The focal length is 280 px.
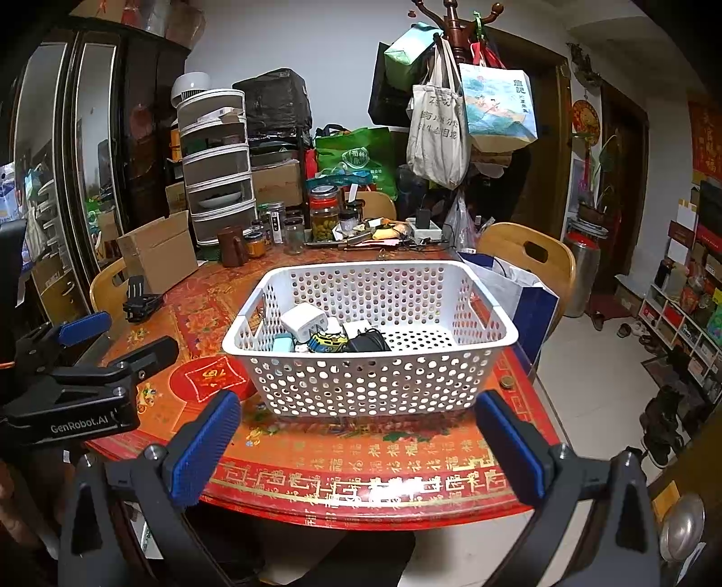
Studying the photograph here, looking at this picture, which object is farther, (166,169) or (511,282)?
(166,169)

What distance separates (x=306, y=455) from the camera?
0.960ft

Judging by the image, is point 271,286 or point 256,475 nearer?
point 256,475

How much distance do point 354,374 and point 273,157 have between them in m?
1.206

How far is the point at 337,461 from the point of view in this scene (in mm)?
286

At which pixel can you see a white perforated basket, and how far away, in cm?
(370, 384), 27.8 cm

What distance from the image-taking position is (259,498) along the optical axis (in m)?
0.242

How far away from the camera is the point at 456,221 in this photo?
1.012 metres

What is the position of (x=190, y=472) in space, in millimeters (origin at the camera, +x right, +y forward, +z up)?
(-52, 64, -50)

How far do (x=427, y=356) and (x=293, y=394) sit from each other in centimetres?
15.0

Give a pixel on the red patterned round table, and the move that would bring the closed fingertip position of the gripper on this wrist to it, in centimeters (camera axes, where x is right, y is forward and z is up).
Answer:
(361, 465), offset (0.3, 15.0, -13.9)

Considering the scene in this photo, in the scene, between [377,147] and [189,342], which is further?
[377,147]

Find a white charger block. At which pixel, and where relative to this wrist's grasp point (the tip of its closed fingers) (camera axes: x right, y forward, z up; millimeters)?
(303, 321), offset (-80, 273, 20)

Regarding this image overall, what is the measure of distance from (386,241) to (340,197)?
0.240m

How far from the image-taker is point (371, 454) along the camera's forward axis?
29.2 cm

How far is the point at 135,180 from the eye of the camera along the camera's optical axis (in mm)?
915

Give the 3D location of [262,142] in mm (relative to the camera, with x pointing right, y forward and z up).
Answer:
(-449, 1084, 795)

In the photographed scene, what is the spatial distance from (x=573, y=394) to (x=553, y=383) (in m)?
0.150

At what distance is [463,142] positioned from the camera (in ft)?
2.681

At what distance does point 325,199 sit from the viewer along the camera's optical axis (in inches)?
33.27
